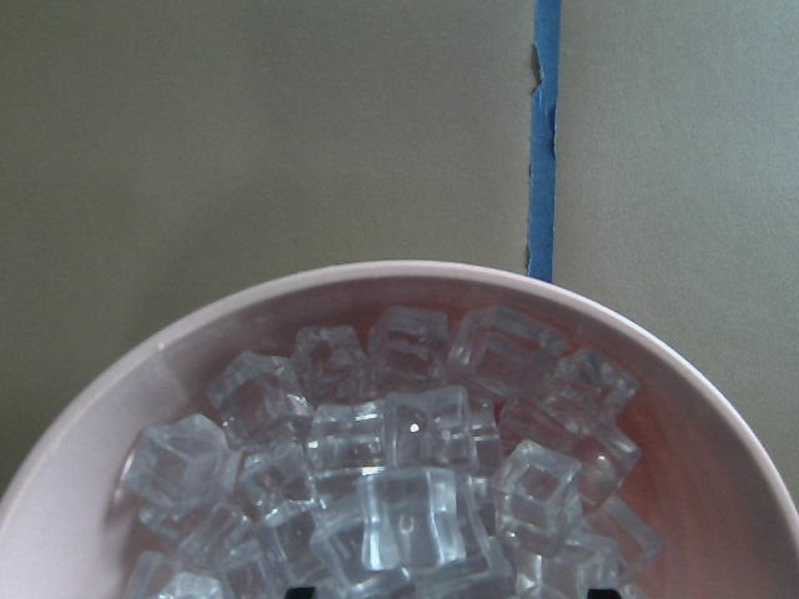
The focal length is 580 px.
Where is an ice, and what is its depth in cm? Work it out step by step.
Pixel: (408, 340)
Edges: (368, 348), (446, 348)
Apparent span = 446 − 368 = 78 px
True span ≈ 2.4 cm
Depth = focal length × true span ÷ apparent span = 580 × 2.4 ÷ 78 = 17.8 cm
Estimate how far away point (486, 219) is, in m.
0.23
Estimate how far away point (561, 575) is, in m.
0.17
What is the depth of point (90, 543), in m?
0.16
